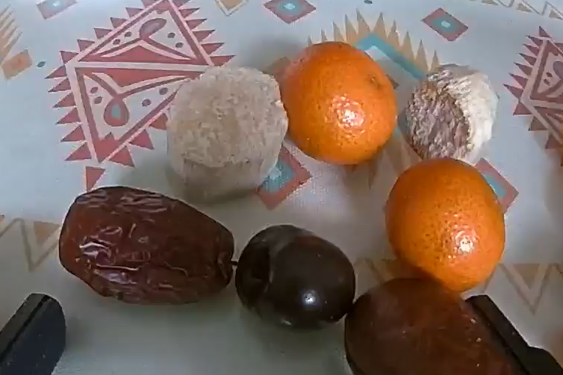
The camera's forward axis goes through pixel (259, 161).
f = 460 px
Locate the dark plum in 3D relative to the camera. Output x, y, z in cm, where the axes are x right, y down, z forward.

(0.8, 2.3, 9.5)

